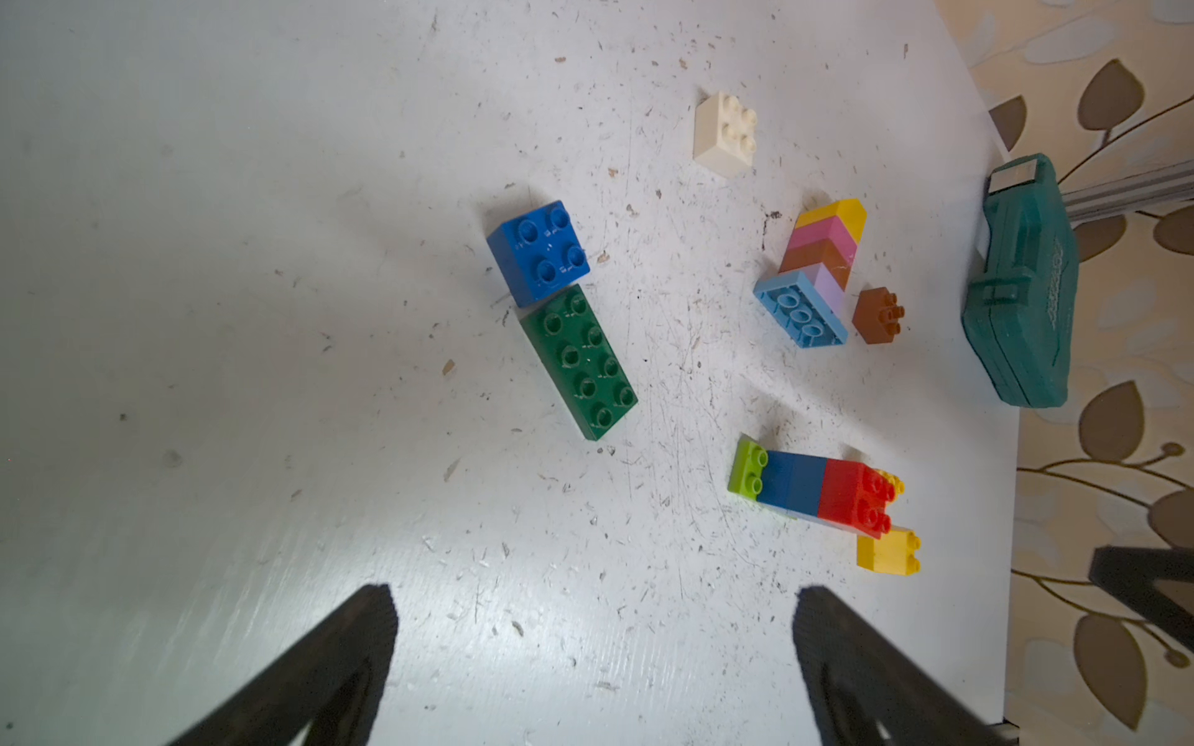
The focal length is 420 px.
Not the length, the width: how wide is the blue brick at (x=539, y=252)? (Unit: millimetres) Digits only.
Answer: 35
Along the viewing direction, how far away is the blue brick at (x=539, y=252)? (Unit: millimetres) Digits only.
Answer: 173
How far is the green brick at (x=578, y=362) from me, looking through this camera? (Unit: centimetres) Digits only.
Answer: 18.8
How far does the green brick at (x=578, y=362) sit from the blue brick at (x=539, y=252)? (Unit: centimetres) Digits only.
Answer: 4.7
